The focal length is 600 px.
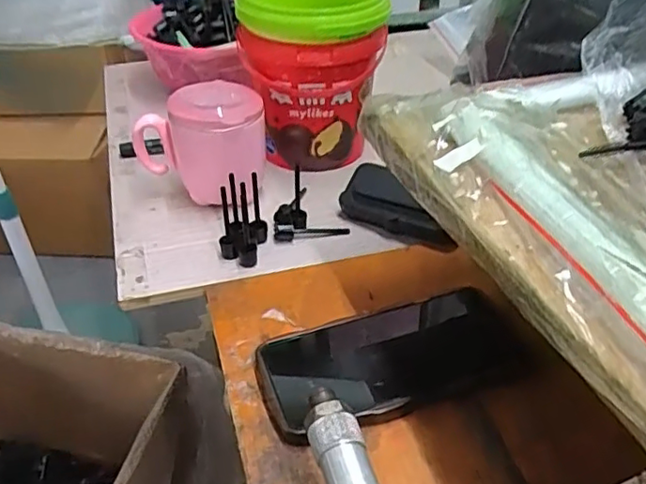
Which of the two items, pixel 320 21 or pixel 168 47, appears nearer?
pixel 320 21

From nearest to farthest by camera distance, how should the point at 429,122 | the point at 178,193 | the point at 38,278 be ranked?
1. the point at 429,122
2. the point at 178,193
3. the point at 38,278

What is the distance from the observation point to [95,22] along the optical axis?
4.833ft

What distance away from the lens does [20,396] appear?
95.4 centimetres

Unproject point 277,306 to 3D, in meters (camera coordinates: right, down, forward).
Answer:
(-0.033, 0.047, 0.439)

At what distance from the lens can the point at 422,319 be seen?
0.547 metres

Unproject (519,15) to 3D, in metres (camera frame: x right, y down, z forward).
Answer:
(0.140, -0.161, 0.441)

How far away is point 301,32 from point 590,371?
38.2cm

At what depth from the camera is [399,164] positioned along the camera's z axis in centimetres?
33.9

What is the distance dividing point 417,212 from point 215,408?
0.397 metres

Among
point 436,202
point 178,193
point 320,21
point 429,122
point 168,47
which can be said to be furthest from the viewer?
point 168,47

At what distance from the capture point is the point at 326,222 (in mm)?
522

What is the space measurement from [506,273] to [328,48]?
0.310 meters

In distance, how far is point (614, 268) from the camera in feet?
0.741

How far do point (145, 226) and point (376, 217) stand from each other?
203 millimetres

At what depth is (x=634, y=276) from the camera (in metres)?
0.219

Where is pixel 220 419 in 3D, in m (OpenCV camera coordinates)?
(-0.128, 0.221, 0.739)

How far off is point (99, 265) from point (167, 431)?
1.022m

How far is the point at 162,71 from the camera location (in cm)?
69.8

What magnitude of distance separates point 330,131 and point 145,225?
0.617 feet

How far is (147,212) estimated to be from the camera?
1.775 feet

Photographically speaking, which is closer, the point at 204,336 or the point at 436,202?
the point at 436,202

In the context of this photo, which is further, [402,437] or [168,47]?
[168,47]
